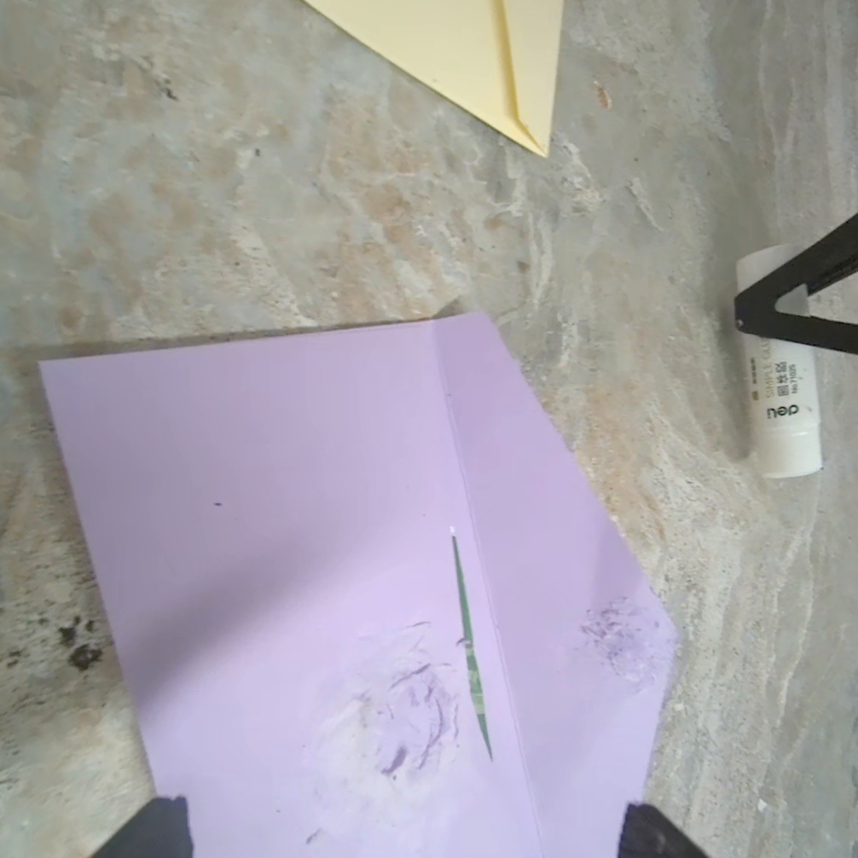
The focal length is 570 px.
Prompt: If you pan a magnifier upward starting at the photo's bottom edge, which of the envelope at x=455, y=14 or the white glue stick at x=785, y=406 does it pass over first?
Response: the white glue stick

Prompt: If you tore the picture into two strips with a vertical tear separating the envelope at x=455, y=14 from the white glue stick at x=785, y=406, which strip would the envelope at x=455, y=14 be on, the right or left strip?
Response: left

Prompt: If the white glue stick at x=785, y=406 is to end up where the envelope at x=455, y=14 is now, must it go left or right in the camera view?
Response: left

